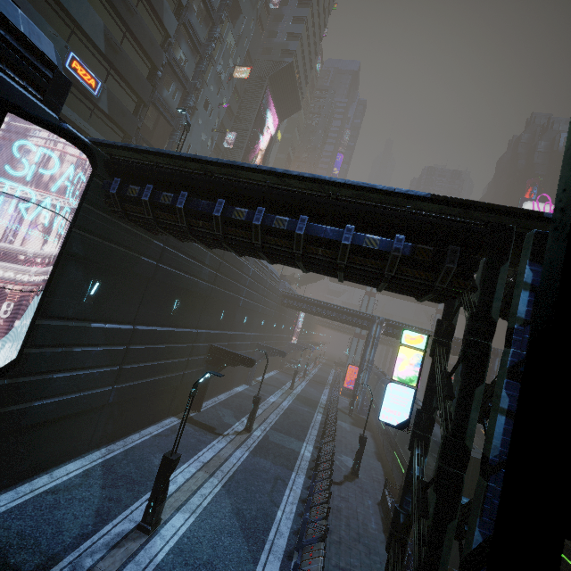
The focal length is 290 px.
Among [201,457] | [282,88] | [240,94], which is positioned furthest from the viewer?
[282,88]

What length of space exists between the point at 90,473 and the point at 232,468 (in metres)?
6.48

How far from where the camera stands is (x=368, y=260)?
7965 millimetres

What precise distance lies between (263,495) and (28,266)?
13.5 metres

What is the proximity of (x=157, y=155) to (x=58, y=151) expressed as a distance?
276 centimetres

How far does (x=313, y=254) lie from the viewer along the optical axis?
857 cm

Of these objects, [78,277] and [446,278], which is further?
[78,277]

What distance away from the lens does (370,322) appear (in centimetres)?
3853

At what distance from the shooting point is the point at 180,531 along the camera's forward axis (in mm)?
10172

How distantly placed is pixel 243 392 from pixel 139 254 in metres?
20.9

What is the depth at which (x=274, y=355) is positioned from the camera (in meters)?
32.7

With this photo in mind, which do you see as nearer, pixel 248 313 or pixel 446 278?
pixel 446 278

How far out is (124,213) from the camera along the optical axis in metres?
10.3

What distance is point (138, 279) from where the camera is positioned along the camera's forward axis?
1314 cm

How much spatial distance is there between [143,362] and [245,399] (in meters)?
14.8

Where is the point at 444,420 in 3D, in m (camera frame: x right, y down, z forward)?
(4.02, 3.41, 7.20)

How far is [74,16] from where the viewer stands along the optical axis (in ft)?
53.3

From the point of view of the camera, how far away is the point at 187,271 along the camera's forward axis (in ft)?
53.5

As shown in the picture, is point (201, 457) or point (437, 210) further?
point (201, 457)

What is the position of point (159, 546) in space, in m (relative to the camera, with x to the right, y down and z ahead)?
(-4.13, 8.53, 9.34)

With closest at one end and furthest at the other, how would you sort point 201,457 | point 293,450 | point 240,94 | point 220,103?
point 201,457, point 293,450, point 220,103, point 240,94

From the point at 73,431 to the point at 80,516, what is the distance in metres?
3.39

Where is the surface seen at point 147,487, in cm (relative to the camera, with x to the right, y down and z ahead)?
(-571, 838, 1184)
